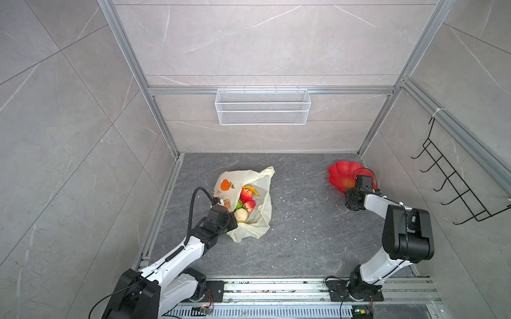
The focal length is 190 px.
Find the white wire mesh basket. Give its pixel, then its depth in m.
(233, 108), 0.900 m
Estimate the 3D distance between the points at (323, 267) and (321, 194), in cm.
36.5
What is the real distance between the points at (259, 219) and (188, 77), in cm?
73.5
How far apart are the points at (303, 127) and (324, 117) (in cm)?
12.3
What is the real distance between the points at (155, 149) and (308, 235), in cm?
88.8
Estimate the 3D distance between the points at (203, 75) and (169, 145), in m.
0.506
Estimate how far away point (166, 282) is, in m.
0.463
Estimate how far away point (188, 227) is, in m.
0.599
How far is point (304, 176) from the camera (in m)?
1.113
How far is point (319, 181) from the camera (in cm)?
109.2
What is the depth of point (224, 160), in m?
1.194
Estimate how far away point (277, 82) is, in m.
0.918
